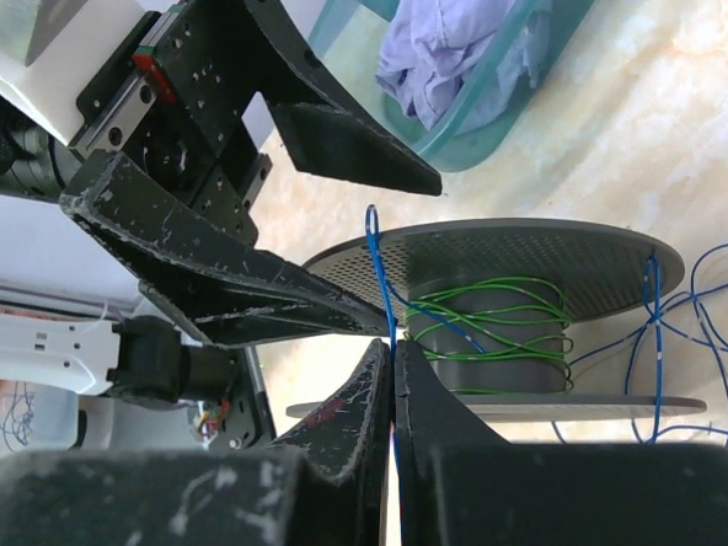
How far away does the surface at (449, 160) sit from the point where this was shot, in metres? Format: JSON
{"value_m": 0.434}
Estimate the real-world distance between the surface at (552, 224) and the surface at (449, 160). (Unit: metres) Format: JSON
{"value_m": 0.249}
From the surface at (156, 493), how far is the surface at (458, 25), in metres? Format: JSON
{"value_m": 0.414}
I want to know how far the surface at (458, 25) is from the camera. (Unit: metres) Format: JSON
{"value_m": 0.388}
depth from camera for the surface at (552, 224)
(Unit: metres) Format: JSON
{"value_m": 0.196}
